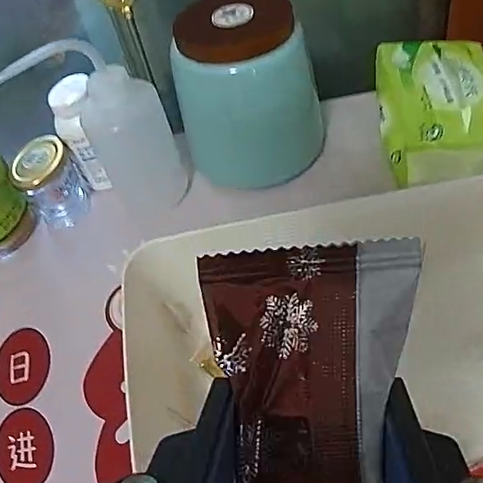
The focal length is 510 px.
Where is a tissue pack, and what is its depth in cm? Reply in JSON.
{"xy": [447, 110], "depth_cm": 34.2}
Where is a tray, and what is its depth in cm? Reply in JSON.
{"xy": [467, 212], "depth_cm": 31.0}
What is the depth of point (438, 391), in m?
0.309
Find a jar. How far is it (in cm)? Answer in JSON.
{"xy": [250, 106], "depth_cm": 33.6}
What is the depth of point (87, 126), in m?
0.325
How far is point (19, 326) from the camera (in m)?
0.360
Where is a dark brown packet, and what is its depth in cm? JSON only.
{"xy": [295, 385], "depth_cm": 10.7}
